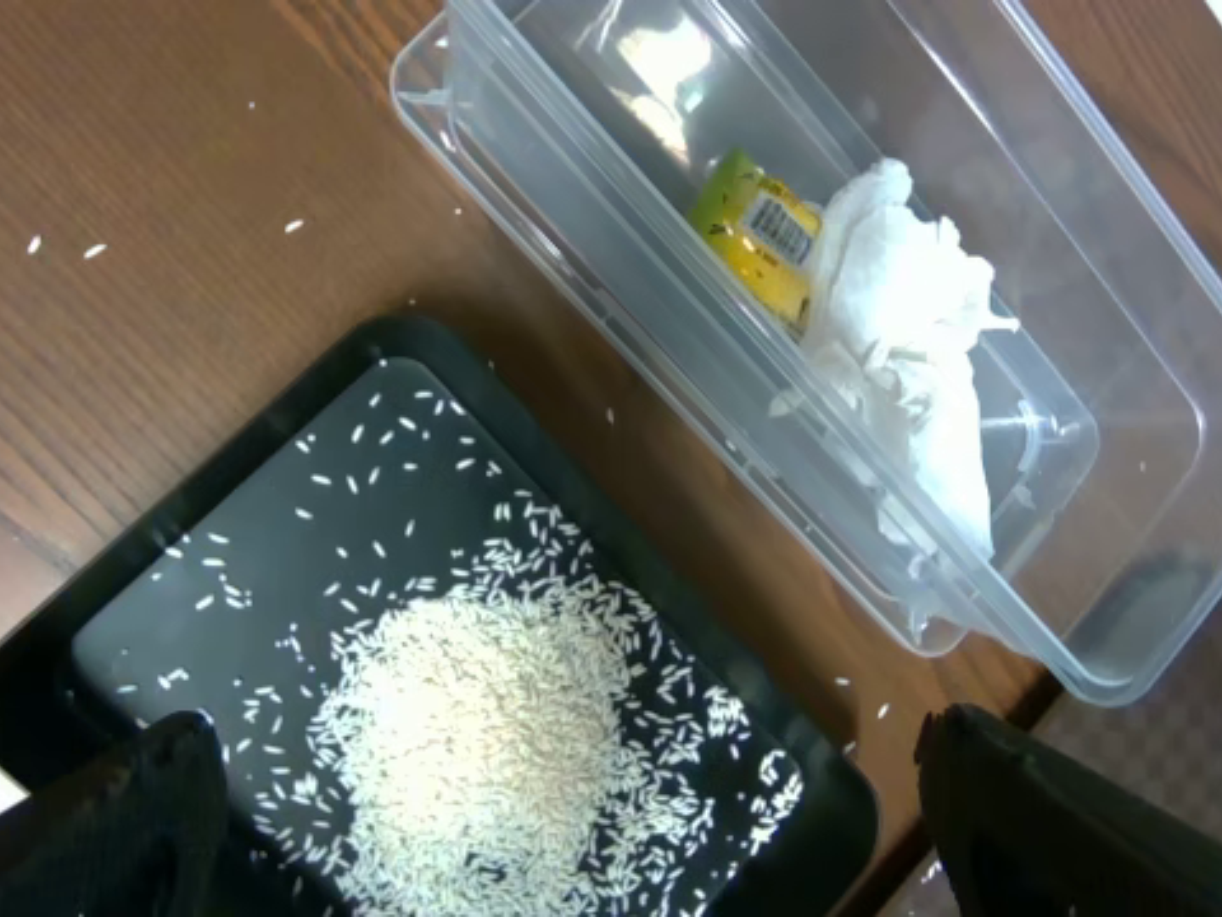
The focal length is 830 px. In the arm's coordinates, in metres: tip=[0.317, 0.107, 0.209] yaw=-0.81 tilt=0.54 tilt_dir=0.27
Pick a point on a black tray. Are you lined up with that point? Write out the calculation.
Black tray: pixel (105, 635)
Going straight down, the gripper lands at: (400, 559)
Gap right in the picture ≈ -0.099 m
Gap up in the picture ≈ -0.024 m
Picture right, in the arm's axes = (cos(yaw), sin(yaw)) = (cos(-0.81), sin(-0.81)) = (0.689, -0.724)
Picture up, in the arm's axes = (-sin(yaw), cos(yaw)) = (0.724, 0.689)
Move = gap right × picture right + gap up × picture up = -0.099 × (0.689, -0.724) + (-0.024) × (0.724, 0.689) = (-0.086, 0.055) m
Goal = tip + move = (0.317, 0.107) + (-0.086, 0.055) = (0.231, 0.162) m
Distance to move = √((-0.086)² + 0.055²) = 0.102 m
Lined up (within 0.02 m)? 0.102 ≥ 0.02, so no
